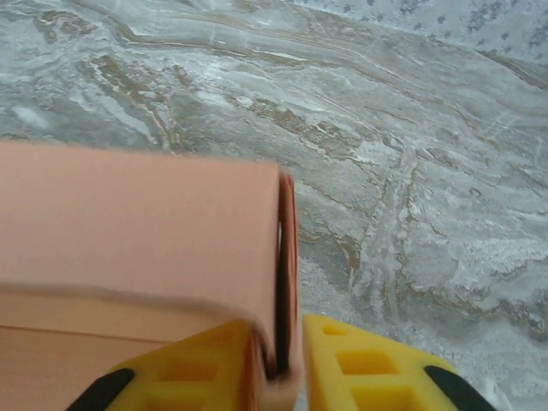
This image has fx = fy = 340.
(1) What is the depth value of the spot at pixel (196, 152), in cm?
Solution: about 30.1cm
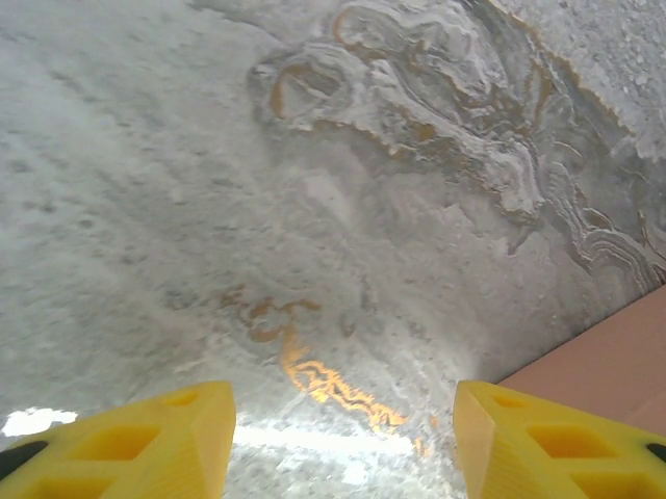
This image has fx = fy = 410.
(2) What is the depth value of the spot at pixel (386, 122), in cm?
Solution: about 11.9cm
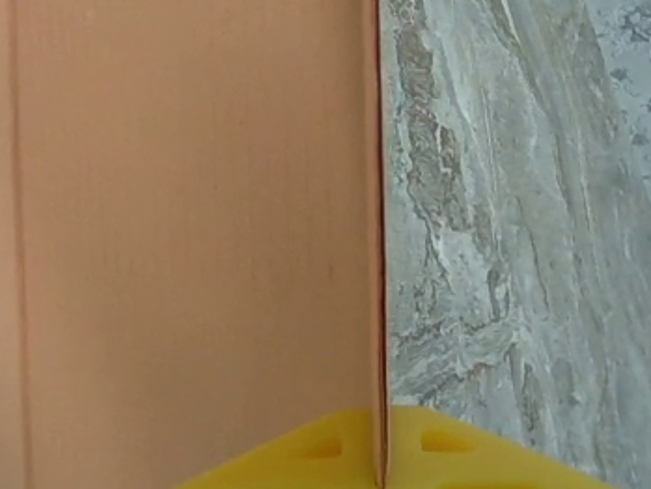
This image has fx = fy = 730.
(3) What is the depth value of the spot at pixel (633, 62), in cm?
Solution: about 49.5cm
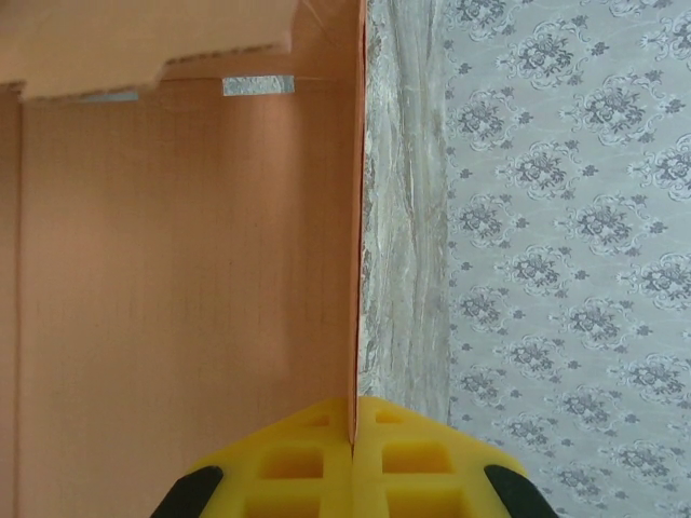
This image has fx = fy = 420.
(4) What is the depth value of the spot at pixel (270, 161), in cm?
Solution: about 12.7cm
